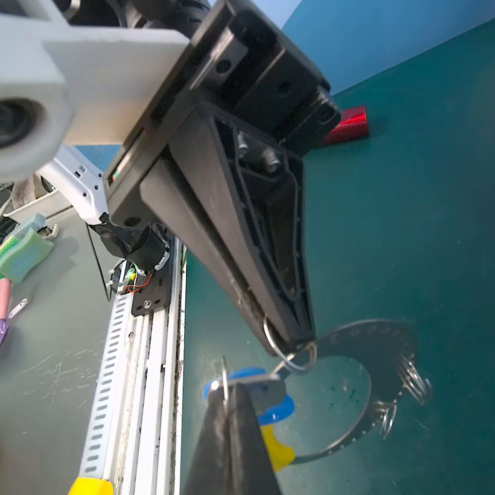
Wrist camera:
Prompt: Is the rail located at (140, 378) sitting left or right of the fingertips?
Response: left

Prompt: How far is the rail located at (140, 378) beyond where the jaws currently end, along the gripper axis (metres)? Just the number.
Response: 0.245

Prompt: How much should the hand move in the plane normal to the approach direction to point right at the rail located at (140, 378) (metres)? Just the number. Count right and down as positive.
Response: -0.112, 0.301

